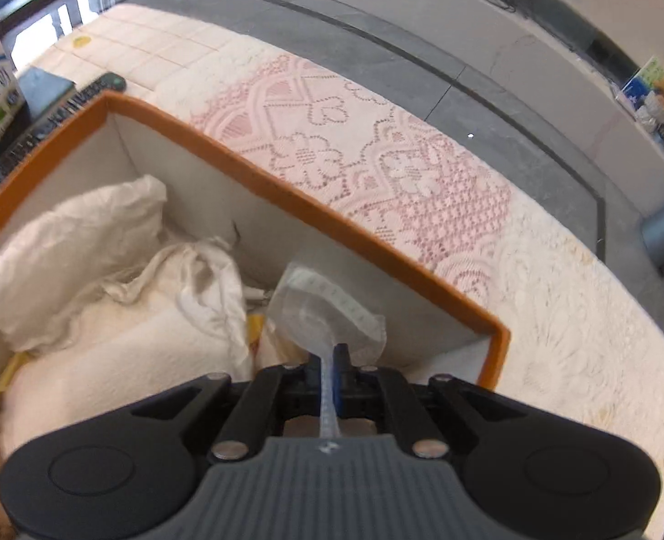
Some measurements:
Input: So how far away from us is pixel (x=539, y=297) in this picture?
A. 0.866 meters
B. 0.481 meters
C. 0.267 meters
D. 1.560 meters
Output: C
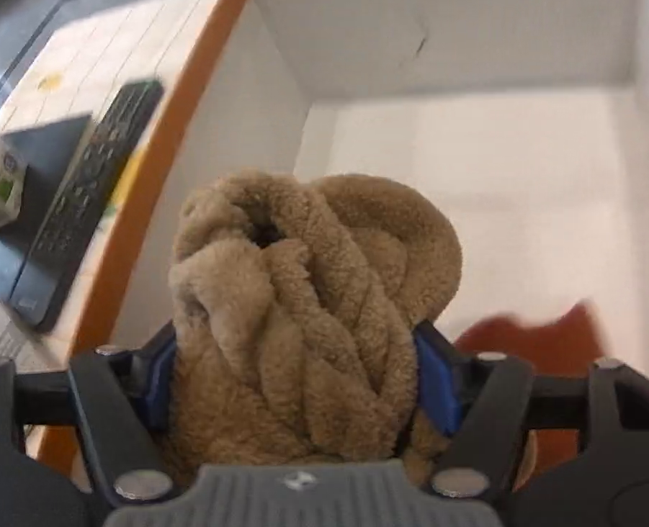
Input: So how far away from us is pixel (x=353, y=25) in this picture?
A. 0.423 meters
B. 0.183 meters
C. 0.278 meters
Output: C
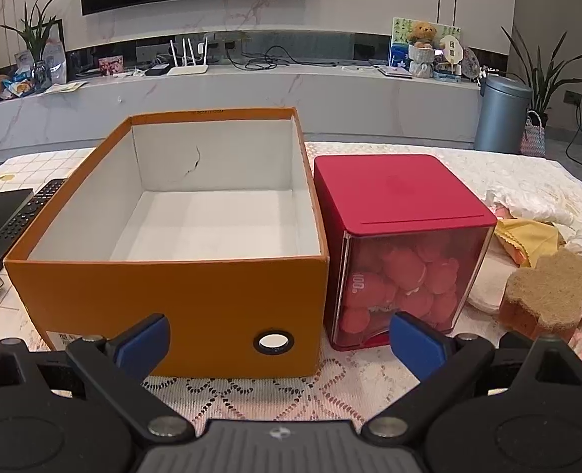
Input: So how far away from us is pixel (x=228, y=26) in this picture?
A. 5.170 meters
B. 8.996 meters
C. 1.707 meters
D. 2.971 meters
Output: C
